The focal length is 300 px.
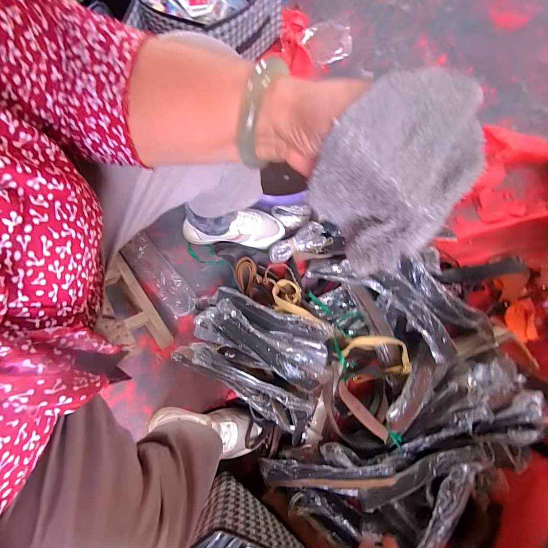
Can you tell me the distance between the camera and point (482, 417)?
0.567 m

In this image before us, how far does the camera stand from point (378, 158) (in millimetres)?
158

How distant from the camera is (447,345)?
0.598 metres

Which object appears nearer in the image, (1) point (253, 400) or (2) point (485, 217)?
(1) point (253, 400)

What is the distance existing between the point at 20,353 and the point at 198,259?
56.9cm

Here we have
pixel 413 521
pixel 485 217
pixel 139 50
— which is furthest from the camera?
pixel 485 217

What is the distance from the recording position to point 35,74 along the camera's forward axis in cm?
19.6

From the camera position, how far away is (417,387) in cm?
56.7

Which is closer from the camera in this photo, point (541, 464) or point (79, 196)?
point (79, 196)

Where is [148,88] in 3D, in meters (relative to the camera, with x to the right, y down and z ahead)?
(-0.091, -0.135, 0.216)

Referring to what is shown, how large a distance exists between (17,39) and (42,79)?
0.025m

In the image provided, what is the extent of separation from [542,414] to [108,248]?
738mm

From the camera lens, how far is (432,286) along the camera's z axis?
0.607 m

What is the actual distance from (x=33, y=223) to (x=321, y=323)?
19.95 inches

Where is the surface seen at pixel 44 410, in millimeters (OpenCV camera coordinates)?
(-143, 85, 186)

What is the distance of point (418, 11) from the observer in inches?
37.62

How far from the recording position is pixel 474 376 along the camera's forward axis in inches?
23.17

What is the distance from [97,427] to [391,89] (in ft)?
1.229

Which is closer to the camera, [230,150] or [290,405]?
[230,150]

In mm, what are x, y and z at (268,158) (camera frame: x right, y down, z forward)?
(-4, -93, 240)

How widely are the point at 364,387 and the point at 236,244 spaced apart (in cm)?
44.2

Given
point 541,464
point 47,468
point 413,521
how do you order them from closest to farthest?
point 47,468
point 413,521
point 541,464

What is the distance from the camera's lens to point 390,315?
0.649 m
